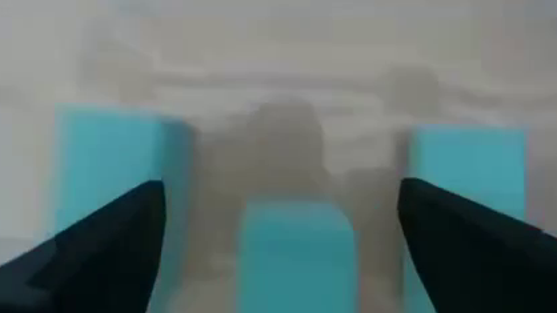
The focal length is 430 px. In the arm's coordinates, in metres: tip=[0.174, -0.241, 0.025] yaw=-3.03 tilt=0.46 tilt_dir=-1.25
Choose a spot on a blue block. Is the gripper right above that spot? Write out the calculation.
Blue block: at (123, 148)
Where the gripper would land: (286, 190)
Error right in the picture ≈ -0.042 m
Error up in the picture ≈ 0.012 m
Picture right, in the arm's axes = (cos(yaw), sin(yaw)) = (cos(-3.03), sin(-3.03)) = (-0.994, -0.111)
Picture up, in the arm's axes = (-sin(yaw), cos(yaw)) = (0.111, -0.994)
Move = error right * picture right + error up * picture up = -0.042 * (-0.994, -0.111) + 0.012 * (0.111, -0.994) = (0.043, -0.007) m
Goal = tip + move = (0.174, -0.241) + (0.043, -0.007) = (0.217, -0.248) m
Length of the move = sqrt(0.043^2 + (-0.007)^2) = 0.044 m
Lined up (within 0.02 m)? 0.044 >= 0.02, so no
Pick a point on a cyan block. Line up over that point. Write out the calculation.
Cyan block: at (297, 263)
Where the gripper would land: (286, 190)
Error right in the picture ≈ 0.003 m
Error up in the picture ≈ -0.017 m
Picture right, in the arm's axes = (cos(yaw), sin(yaw)) = (cos(-3.03), sin(-3.03)) = (-0.994, -0.111)
Picture up, in the arm's axes = (-sin(yaw), cos(yaw)) = (0.111, -0.994)
Move = error right * picture right + error up * picture up = 0.003 * (-0.994, -0.111) + (-0.017) * (0.111, -0.994) = (-0.005, 0.017) m
Goal = tip + move = (0.174, -0.241) + (-0.005, 0.017) = (0.169, -0.224) m
Length of the move = sqrt((-0.005)^2 + 0.017^2) = 0.018 m
Already lined up (within 0.02 m)? 0.018 < 0.02, so yes
